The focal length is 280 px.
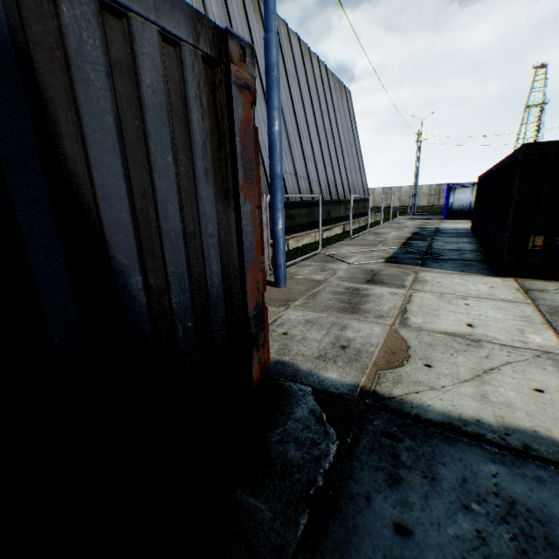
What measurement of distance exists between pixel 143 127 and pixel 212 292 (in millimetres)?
1012

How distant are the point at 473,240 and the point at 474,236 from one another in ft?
4.99

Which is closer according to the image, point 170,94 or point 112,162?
point 112,162

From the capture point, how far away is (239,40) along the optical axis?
1808mm

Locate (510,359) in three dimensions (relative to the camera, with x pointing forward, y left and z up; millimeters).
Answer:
(3441, -2845, -984)

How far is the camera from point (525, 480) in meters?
1.98

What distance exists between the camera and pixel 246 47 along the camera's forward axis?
6.14ft

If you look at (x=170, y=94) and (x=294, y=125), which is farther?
(x=294, y=125)

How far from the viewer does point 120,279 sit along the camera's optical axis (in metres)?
1.35

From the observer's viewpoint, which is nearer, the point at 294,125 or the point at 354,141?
the point at 294,125

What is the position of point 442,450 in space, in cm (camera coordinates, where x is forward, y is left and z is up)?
(225, -131, -137)

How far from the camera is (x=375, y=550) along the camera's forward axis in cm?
162

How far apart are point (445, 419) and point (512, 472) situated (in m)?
0.55

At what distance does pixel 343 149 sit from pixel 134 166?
75.2ft

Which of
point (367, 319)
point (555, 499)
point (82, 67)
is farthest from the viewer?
point (367, 319)

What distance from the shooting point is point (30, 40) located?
1.00m

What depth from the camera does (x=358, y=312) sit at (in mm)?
5066

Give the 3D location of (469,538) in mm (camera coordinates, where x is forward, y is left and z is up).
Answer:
(1662, -1130, -1540)

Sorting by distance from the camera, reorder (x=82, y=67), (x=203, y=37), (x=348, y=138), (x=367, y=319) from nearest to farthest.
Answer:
1. (x=82, y=67)
2. (x=203, y=37)
3. (x=367, y=319)
4. (x=348, y=138)

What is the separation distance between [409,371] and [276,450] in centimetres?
186

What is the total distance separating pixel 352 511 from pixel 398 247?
10.8 metres

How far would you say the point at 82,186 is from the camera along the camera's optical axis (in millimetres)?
1189

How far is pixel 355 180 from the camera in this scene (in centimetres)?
2311
